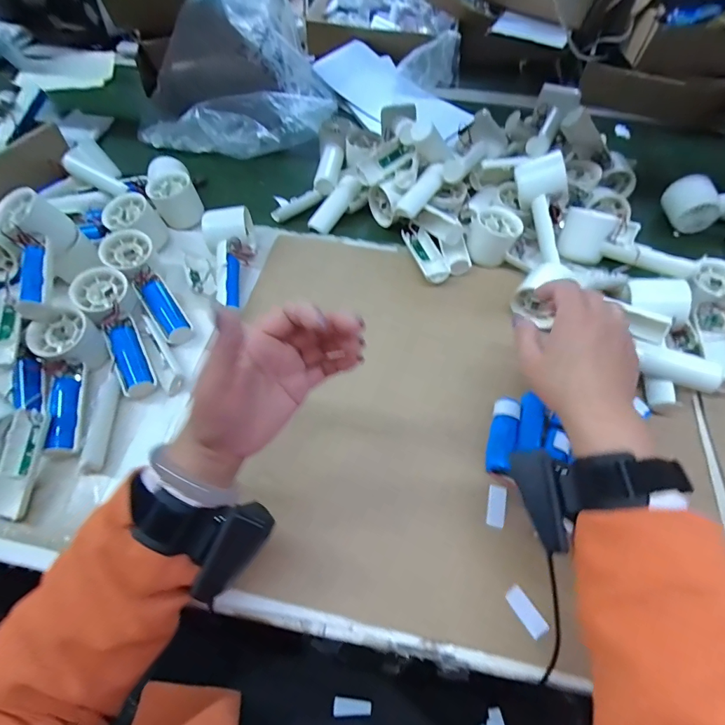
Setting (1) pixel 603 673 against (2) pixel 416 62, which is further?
(2) pixel 416 62

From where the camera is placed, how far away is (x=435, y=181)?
20.25 inches

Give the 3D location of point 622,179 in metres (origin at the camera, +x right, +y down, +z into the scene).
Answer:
(0.372, -0.261, 0.566)

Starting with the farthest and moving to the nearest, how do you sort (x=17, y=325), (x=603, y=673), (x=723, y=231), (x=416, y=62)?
(x=416, y=62) > (x=723, y=231) > (x=17, y=325) > (x=603, y=673)

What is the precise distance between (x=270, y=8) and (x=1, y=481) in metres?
0.78

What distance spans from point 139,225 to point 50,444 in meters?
0.27

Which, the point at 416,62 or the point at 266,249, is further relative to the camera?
the point at 416,62

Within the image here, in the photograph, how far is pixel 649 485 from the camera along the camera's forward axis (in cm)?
24.5

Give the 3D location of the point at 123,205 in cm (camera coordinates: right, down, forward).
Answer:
(-29.5, -19.4, 48.9)

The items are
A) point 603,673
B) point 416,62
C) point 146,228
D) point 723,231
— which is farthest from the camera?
point 416,62

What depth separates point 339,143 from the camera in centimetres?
60.8

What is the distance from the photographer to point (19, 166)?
51.9cm

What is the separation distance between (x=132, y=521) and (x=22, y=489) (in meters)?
0.17

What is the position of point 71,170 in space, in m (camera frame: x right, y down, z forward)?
(-0.389, -0.257, 0.529)

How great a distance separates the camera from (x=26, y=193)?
42.1 cm

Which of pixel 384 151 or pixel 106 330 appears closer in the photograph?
pixel 106 330

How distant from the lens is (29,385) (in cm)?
39.1

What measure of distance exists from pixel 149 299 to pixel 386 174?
13.53 inches

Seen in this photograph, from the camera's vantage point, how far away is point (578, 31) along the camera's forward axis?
691 millimetres

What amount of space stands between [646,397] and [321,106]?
66.1 cm

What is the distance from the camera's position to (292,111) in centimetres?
63.5

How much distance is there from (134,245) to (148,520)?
34.6 cm

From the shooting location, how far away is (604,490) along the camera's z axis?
0.827 ft
